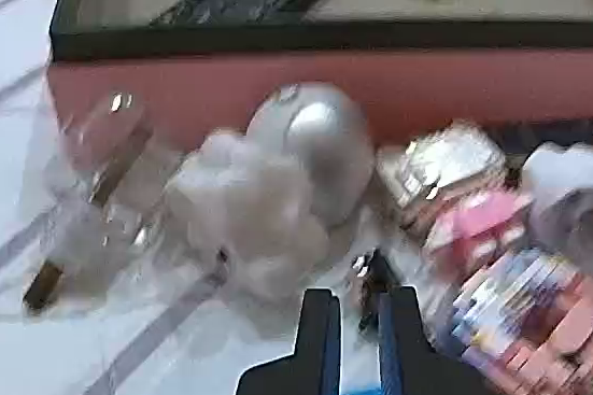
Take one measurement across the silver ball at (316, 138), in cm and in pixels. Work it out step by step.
True size ≈ 4.4 cm
Edges: (276, 92), (364, 192)
Size in the image = √((364 − 276)² + (192 − 92)²) = 133 px
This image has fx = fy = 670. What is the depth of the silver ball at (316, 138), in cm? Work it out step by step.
Distance = focal length × true size ÷ size in the image = 670 × 4.4 ÷ 133 = 22.2 cm
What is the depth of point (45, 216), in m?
0.209
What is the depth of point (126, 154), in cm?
21.0
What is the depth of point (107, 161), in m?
0.206
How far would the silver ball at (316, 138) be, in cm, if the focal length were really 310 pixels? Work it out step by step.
Distance = focal length × true size ÷ size in the image = 310 × 4.4 ÷ 133 = 10.3 cm
